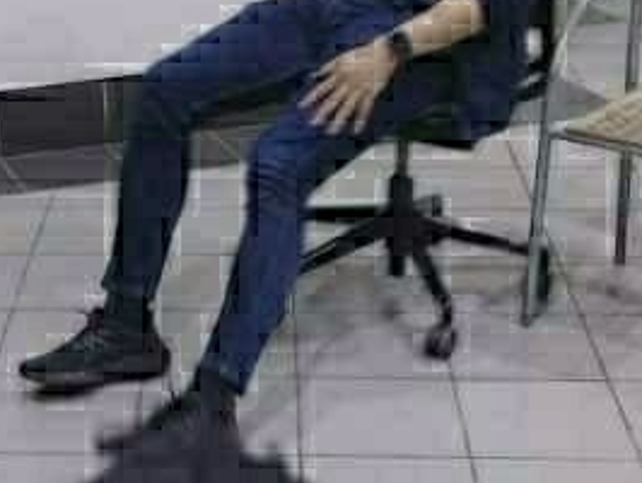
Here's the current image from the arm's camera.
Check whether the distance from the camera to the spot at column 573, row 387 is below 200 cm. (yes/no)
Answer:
no
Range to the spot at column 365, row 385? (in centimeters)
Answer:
~268 cm
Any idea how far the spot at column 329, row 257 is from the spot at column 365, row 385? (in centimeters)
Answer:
~40 cm
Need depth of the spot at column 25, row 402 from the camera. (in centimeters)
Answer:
~262 cm
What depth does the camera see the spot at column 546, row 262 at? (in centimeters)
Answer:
~294 cm
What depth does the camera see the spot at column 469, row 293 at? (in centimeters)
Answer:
~301 cm
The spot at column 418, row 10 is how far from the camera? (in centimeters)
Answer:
~268 cm
